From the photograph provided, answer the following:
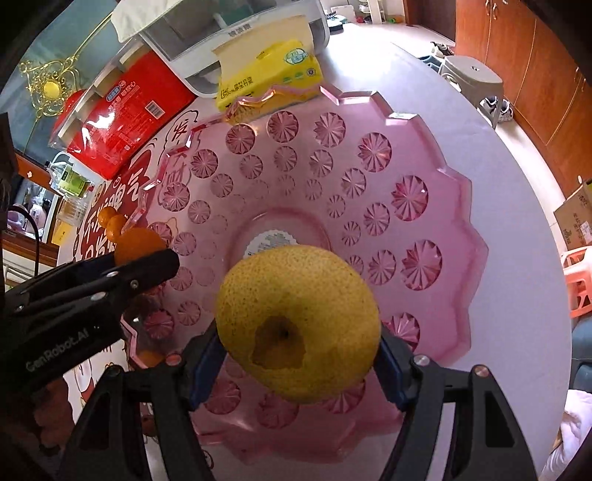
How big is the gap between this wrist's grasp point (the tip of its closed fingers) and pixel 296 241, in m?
0.076

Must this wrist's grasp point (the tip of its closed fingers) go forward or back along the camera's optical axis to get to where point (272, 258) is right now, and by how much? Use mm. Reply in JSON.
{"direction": "back", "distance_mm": 46}

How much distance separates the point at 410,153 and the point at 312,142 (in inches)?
3.34

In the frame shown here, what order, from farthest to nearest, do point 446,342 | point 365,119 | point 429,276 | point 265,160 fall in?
point 265,160
point 365,119
point 429,276
point 446,342

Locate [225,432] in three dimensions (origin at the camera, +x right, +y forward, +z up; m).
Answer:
(-0.044, 0.103, -0.110)

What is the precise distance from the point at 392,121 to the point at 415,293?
4.36 inches

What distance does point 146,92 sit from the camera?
0.266 metres

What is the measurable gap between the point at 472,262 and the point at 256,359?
108mm

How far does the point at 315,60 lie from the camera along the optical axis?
7.58 inches

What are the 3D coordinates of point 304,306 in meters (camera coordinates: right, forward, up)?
(0.003, 0.073, -0.017)

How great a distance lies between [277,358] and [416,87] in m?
0.320

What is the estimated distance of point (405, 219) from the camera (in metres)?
0.129

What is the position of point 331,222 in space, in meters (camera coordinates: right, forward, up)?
(0.028, 0.179, 0.026)

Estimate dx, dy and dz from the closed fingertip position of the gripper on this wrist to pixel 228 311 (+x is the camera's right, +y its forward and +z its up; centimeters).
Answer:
(-2.7, -4.8, 1.5)

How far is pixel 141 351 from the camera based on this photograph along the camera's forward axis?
5.53 inches

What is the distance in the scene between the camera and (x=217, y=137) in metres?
0.187

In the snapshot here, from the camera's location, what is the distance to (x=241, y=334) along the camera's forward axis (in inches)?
3.11

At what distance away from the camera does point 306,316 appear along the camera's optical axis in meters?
0.073

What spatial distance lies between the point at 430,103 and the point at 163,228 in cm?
32.4

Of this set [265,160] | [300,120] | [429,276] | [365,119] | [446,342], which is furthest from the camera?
[265,160]

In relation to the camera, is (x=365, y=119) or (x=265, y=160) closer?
(x=365, y=119)

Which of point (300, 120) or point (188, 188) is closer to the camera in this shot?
point (300, 120)

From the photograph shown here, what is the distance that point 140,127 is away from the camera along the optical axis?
0.318m

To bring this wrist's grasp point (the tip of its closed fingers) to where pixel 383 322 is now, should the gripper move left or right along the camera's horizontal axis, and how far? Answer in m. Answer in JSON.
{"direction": "right", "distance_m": 0.050}

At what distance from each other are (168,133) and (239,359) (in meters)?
0.430

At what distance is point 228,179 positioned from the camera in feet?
0.668

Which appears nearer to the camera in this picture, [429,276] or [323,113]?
[429,276]
